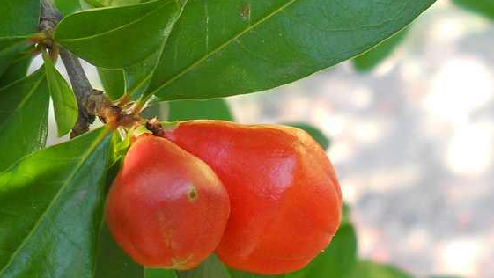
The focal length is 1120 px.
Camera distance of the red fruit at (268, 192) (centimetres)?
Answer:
approx. 14.1 centimetres
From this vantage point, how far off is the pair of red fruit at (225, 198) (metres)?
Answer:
approx. 0.139 metres
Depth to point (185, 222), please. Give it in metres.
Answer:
approx. 0.134 metres
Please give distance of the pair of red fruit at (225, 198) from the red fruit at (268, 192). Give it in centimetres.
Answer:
approx. 0.6 centimetres
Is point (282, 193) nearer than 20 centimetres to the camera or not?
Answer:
yep
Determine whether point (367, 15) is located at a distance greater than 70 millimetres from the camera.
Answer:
yep
